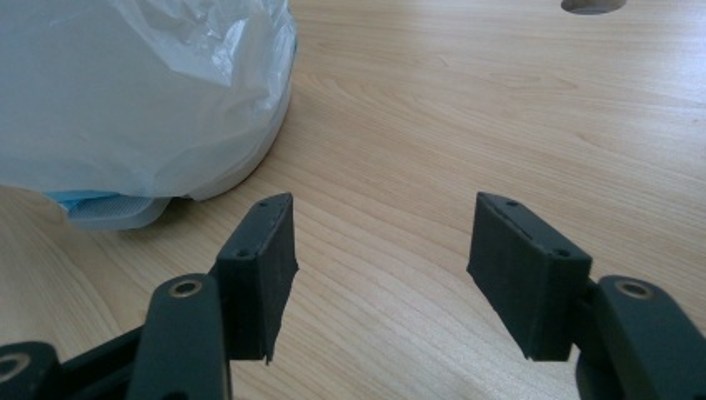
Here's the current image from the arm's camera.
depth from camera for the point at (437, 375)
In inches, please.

It's about 5.9 inches away.

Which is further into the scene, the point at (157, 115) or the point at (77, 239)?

The point at (77, 239), it's more distant.

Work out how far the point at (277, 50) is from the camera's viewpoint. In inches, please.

Looks like 9.2 inches.

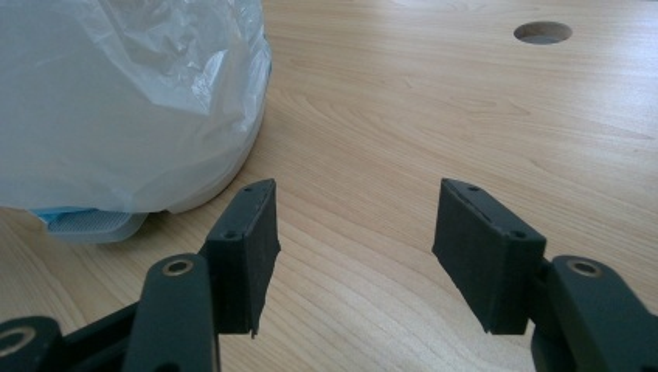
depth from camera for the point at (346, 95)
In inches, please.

It's about 12.6 inches away.

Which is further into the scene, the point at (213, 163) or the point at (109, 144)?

The point at (213, 163), it's more distant.

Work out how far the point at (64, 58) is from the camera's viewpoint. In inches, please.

Looks like 5.0 inches.

